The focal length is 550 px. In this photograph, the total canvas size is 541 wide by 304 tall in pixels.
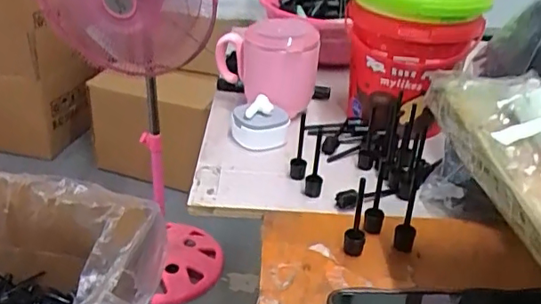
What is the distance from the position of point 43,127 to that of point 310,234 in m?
1.654

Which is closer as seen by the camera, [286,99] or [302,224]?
[302,224]

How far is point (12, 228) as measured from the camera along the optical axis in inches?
39.20

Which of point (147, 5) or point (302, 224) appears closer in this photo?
point (302, 224)

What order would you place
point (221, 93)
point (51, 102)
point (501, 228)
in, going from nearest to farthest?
point (501, 228), point (221, 93), point (51, 102)

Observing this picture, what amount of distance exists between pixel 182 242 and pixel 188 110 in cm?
37.0

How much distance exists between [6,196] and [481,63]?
815 millimetres

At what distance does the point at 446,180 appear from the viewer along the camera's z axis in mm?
454

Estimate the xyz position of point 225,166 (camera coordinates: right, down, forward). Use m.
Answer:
(-0.042, 0.014, 0.509)

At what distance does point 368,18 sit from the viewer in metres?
0.516

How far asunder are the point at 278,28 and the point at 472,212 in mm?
277

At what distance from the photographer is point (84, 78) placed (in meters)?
1.716

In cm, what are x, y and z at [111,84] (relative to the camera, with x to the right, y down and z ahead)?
(-48.2, -20.6, 166.3)

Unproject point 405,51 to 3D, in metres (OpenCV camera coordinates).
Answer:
(0.126, -0.094, 0.513)

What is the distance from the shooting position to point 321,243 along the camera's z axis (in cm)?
41.0

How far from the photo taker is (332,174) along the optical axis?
524 mm

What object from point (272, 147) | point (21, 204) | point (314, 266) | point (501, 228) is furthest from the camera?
point (21, 204)

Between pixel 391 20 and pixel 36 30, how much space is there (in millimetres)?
1465

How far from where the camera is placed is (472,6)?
499mm

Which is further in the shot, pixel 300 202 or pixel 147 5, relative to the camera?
pixel 147 5

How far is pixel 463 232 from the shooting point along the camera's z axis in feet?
1.415

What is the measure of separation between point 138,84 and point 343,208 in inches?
47.72

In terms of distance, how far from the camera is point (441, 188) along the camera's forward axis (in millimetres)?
463
